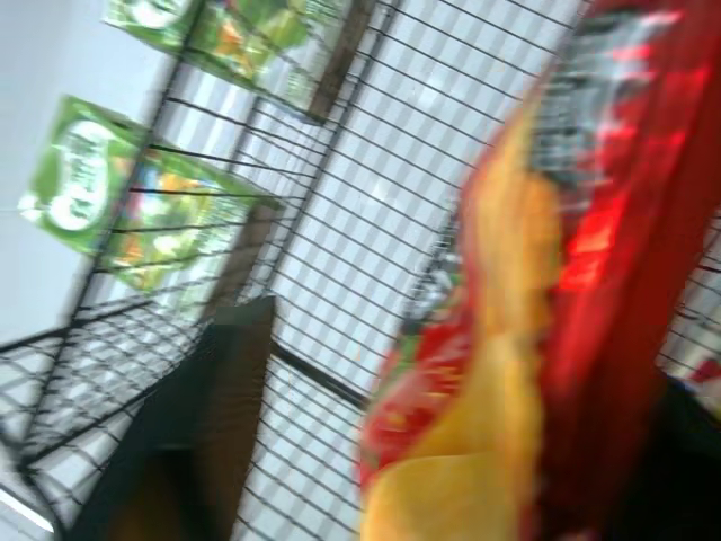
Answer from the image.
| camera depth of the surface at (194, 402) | 0.067 metres |
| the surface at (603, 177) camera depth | 0.067 metres |
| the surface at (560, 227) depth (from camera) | 0.071 metres |
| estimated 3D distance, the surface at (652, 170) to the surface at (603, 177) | 0.007 metres |
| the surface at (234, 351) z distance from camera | 0.078 metres |
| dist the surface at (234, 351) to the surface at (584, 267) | 0.058 metres |
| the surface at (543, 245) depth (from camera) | 0.072 metres |
